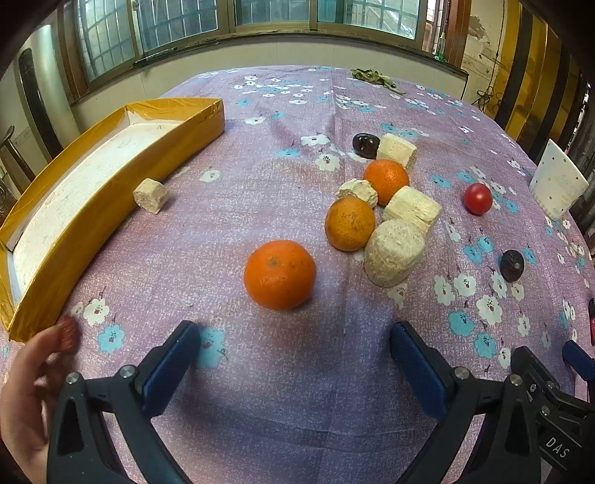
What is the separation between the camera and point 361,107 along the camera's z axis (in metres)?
0.280

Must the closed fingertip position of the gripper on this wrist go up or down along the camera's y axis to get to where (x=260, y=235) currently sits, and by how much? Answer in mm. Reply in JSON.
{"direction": "up", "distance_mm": 48}

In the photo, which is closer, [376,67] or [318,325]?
[318,325]

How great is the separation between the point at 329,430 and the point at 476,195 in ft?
0.678

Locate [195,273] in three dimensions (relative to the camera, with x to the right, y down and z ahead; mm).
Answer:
(-59, 10, 129)

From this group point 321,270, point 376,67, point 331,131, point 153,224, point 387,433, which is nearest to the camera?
point 387,433

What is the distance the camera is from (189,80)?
0.438 m

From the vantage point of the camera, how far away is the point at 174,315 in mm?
113

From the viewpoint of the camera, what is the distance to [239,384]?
95 mm

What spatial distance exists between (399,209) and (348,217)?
35 millimetres

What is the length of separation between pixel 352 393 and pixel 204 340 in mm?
79

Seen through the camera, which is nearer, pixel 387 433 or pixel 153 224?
pixel 387 433

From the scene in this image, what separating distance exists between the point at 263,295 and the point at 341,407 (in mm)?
66

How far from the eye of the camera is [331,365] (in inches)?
3.97

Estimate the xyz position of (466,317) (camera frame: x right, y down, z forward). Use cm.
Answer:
(10.9, 3.8, 11.0)

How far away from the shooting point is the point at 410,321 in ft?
0.365

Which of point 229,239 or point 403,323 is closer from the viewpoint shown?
point 403,323

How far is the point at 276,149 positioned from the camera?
0.654ft

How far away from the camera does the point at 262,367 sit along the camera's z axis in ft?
0.331

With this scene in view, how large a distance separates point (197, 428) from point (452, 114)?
0.605 m

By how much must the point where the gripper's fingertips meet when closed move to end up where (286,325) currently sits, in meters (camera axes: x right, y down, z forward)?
(-0.003, 0.000, -0.018)

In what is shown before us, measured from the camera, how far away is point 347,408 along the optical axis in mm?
88

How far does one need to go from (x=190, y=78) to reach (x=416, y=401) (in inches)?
30.29

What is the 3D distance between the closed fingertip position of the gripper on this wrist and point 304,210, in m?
0.072

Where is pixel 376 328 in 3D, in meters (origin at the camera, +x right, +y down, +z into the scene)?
(0.043, 0.038, 0.110)

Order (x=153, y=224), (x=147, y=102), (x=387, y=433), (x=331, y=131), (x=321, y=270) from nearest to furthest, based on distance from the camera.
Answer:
(x=387, y=433) → (x=321, y=270) → (x=153, y=224) → (x=331, y=131) → (x=147, y=102)

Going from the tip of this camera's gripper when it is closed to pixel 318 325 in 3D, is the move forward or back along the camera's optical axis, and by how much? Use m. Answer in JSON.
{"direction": "back", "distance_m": 0.018}
